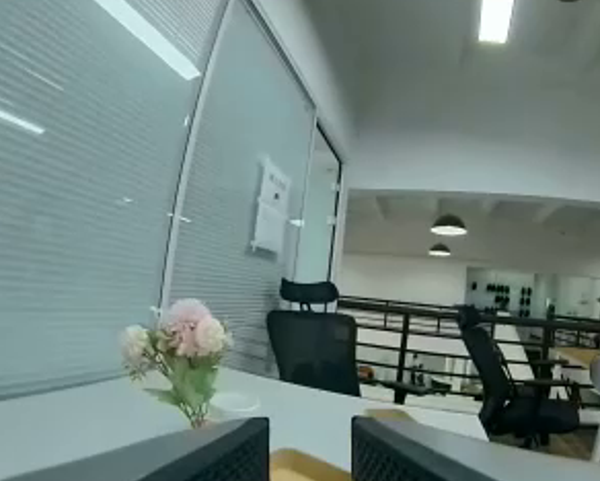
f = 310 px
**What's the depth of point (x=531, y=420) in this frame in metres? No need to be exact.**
1.3

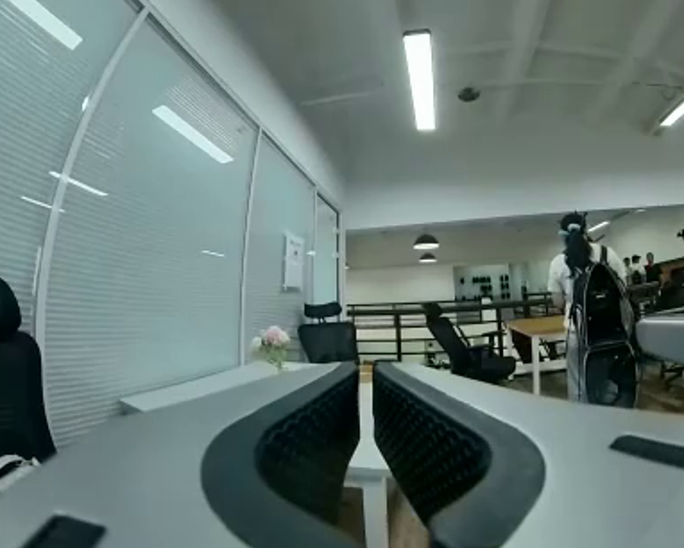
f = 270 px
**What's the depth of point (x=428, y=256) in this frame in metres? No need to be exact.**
5.0

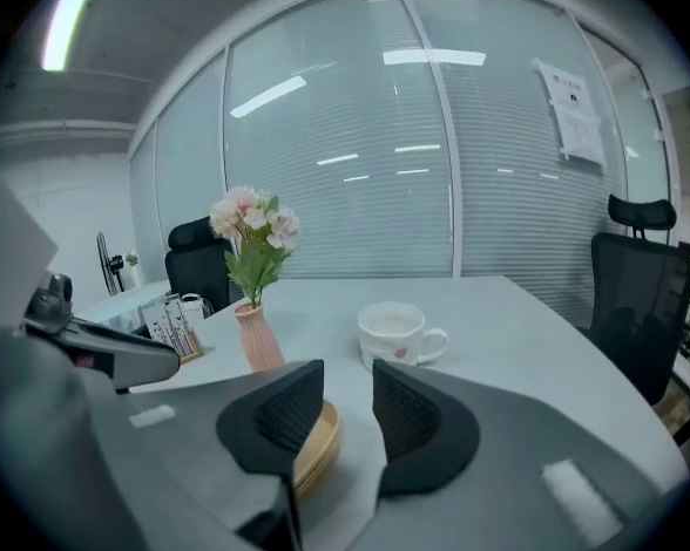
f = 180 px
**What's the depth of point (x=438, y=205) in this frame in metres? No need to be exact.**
0.6

